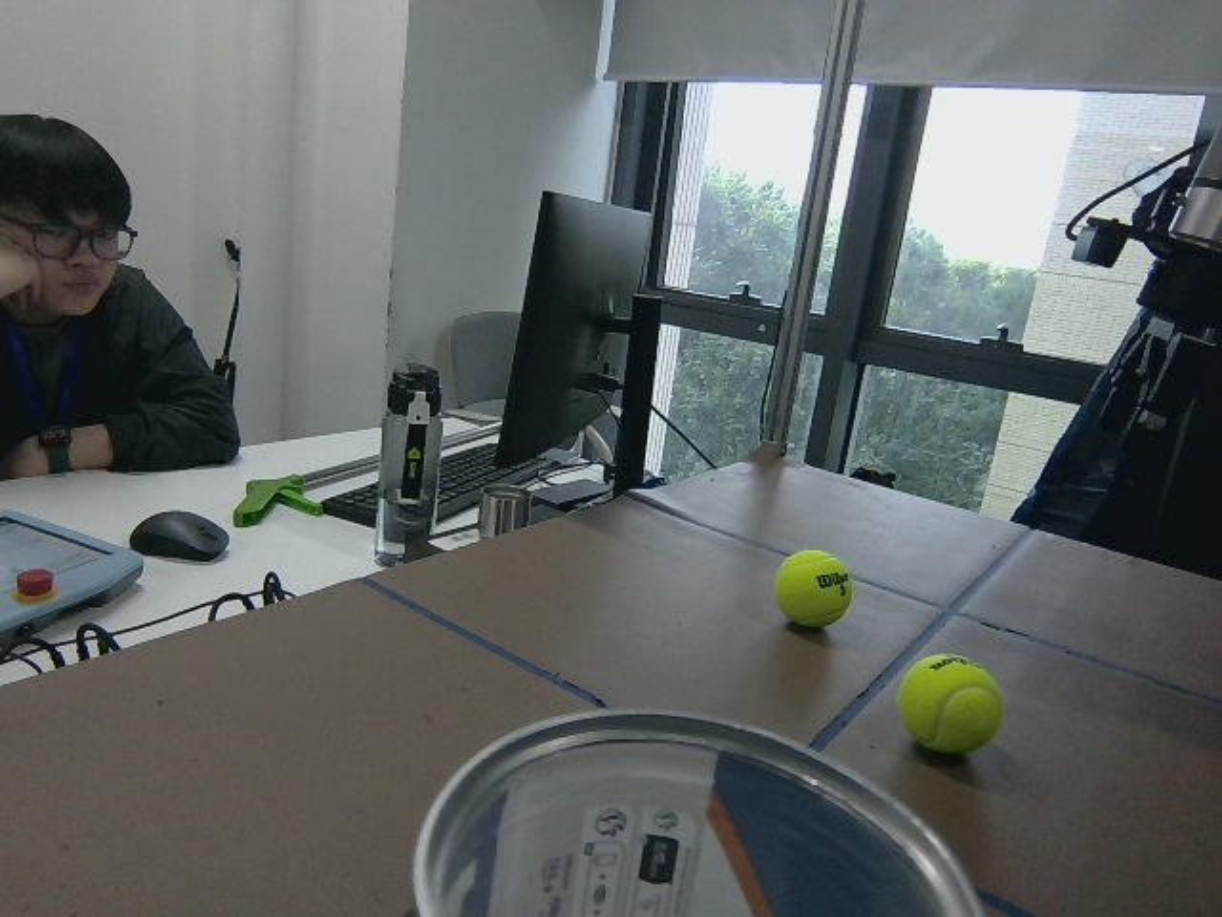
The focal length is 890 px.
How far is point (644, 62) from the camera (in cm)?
267.1
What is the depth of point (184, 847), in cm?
44.0
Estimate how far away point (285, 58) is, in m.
2.347
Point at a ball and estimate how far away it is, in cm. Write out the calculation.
Position in the image: (948, 698)
Opposite edges: (935, 656), (966, 750)
Size in pixels = sqrt((966 - 935)**2 + (750 - 656)**2) = 99 px
Physical size ~ 6.4 cm
Depth = focal length * physical size / size in pixels = 890 * 6.4 / 99 = 57.5 cm
